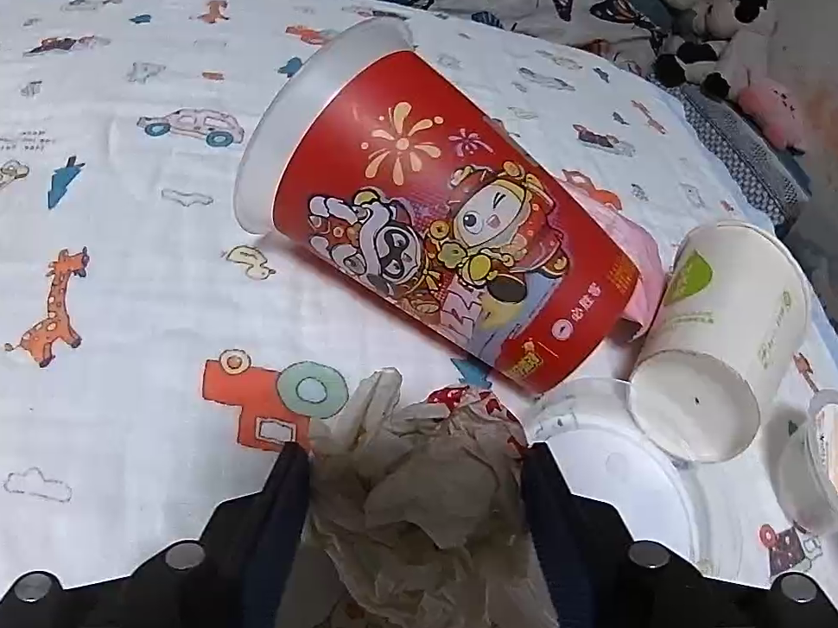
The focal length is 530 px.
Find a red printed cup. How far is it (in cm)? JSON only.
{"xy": [438, 226], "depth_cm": 14.4}
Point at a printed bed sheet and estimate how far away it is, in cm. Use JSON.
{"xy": [24, 251], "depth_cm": 16.3}
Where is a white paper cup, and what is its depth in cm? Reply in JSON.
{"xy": [724, 329], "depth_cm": 15.9}
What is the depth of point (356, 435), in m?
0.120
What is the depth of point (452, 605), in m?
0.110
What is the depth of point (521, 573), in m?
0.113
